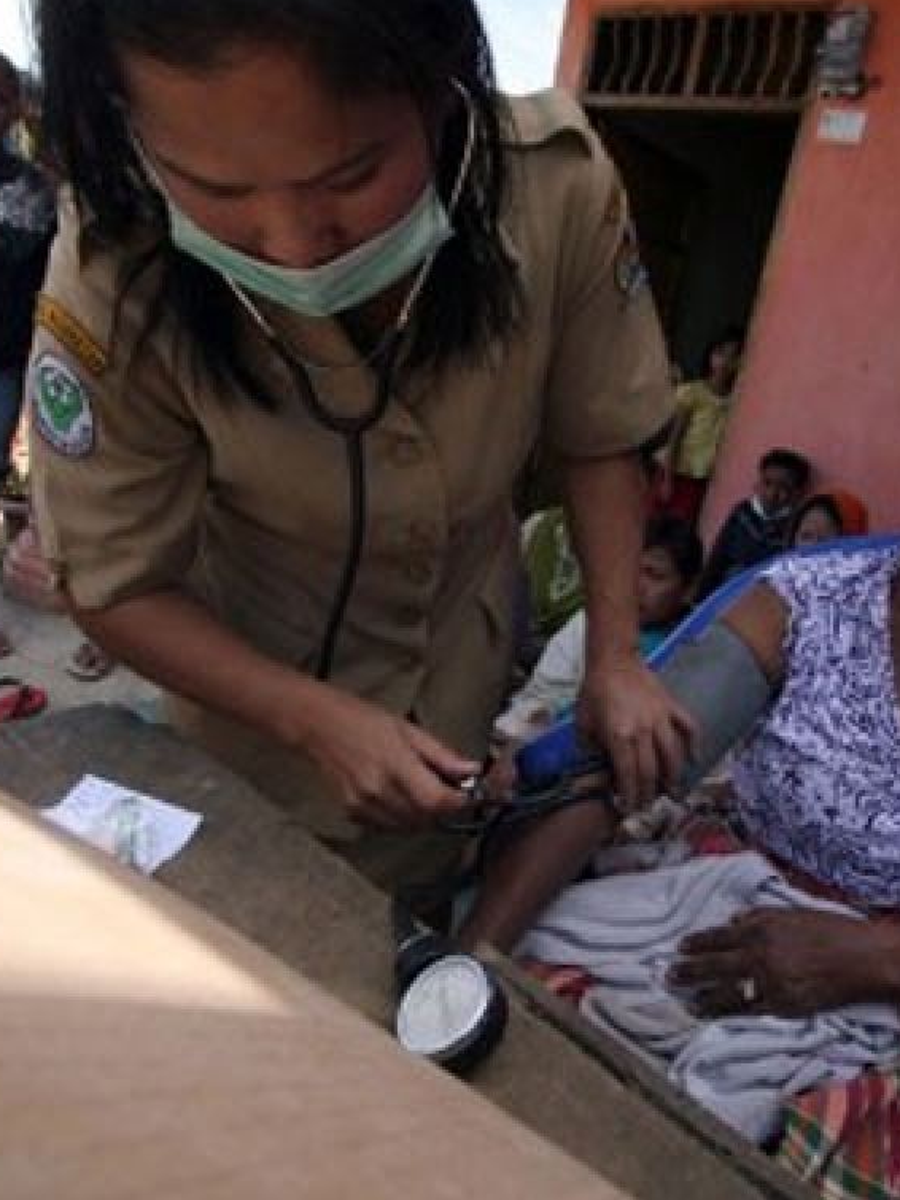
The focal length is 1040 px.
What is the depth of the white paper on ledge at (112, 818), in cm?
106.5
